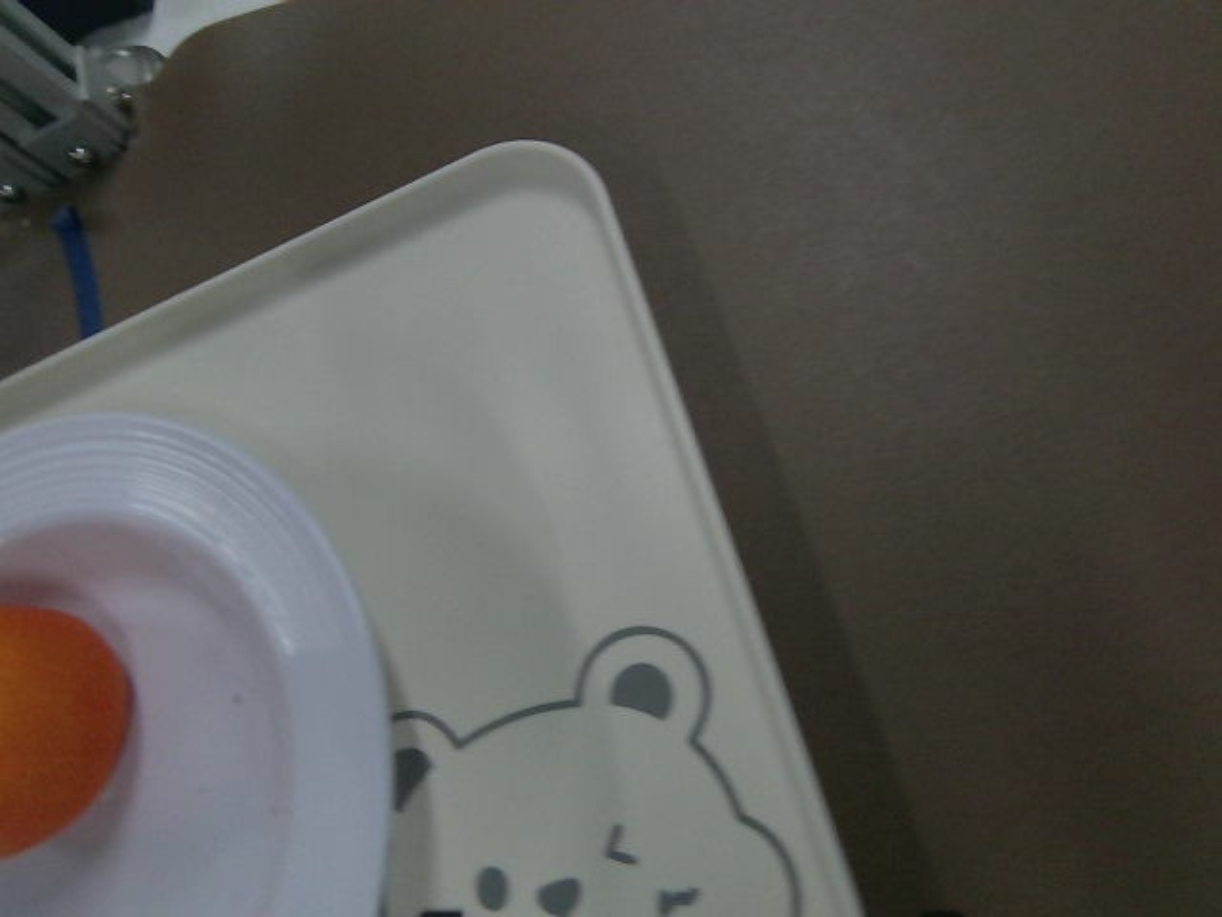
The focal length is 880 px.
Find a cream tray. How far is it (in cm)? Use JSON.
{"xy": [476, 383], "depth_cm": 27.2}
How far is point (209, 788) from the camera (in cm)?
26.0
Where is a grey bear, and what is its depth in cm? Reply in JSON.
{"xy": [611, 801], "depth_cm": 22.7}
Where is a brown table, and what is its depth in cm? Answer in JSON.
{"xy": [955, 383], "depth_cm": 22.9}
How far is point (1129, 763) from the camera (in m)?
0.196
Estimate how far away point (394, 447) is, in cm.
27.4
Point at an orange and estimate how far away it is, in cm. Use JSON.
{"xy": [46, 744], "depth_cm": 24.8}
